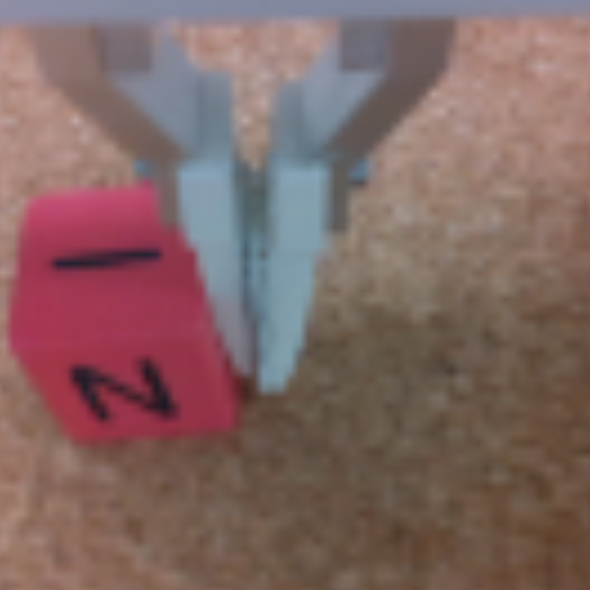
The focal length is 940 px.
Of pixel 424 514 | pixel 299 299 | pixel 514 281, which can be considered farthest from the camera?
pixel 299 299

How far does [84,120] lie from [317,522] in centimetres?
12.4

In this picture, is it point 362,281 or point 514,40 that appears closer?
point 362,281

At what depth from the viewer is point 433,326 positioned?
0.633ft

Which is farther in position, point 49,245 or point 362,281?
point 49,245

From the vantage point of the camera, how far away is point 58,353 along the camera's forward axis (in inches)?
9.08

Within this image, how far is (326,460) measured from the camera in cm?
17.9

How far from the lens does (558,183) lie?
210 mm

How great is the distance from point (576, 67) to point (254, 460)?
0.412 feet

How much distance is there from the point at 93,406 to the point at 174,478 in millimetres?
83

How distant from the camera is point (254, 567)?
168mm

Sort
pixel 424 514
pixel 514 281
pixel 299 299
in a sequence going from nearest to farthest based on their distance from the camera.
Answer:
pixel 424 514 → pixel 514 281 → pixel 299 299

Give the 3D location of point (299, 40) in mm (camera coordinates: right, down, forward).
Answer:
(1, -66, 246)

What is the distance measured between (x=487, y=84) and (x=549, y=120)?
1.8 centimetres

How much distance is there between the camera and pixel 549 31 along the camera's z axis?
0.780ft

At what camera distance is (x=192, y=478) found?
0.180 m

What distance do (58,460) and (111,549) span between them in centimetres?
2.3

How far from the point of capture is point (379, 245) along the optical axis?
20.6 centimetres

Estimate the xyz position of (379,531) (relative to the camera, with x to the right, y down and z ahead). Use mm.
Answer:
(15, 43, 169)

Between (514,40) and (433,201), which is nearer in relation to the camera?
(433,201)

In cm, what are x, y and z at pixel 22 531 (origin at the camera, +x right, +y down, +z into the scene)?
(-5.2, 4.5, 17.8)

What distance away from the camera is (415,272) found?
0.660ft

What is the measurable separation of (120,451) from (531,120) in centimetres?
12.0
